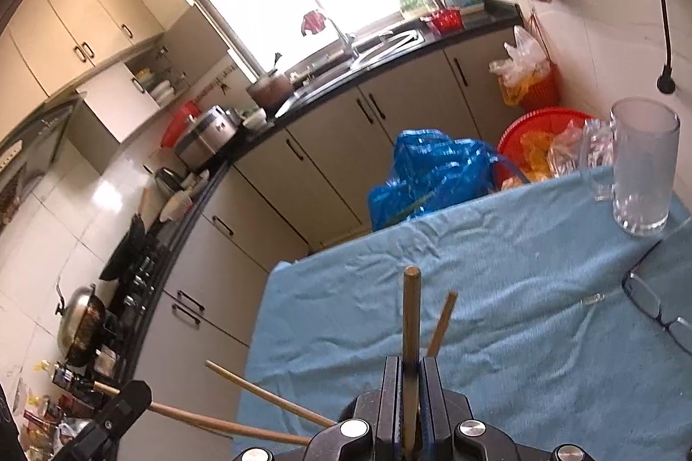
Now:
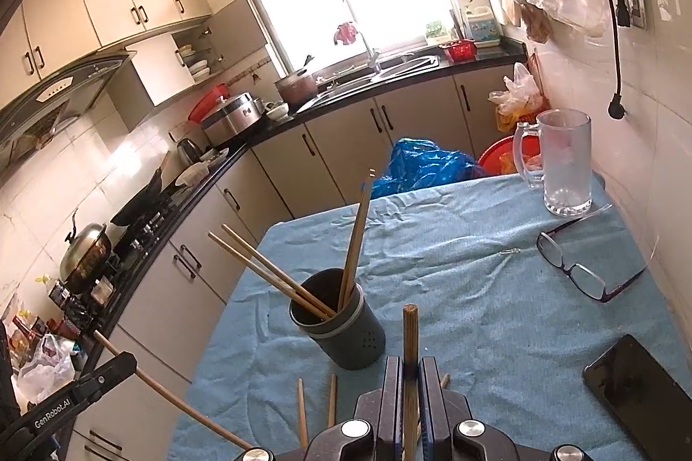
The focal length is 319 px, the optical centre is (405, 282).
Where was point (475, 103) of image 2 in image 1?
[473, 76]
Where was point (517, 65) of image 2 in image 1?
[518, 30]
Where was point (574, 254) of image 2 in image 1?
[666, 295]
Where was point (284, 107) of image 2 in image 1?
[261, 113]
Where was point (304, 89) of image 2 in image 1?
[279, 90]
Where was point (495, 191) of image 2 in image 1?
[549, 204]
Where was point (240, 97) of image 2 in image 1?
[211, 111]
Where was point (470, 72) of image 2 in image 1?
[462, 43]
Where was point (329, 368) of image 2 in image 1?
out of view
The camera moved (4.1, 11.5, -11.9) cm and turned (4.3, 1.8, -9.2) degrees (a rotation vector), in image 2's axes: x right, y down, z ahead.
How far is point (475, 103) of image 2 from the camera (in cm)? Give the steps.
In image 1: (473, 76)
Lens distortion: too large to triangulate
Depth: about 122.2 cm
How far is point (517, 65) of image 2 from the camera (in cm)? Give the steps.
In image 1: (518, 30)
Lens distortion: too large to triangulate
Depth: about 89.3 cm
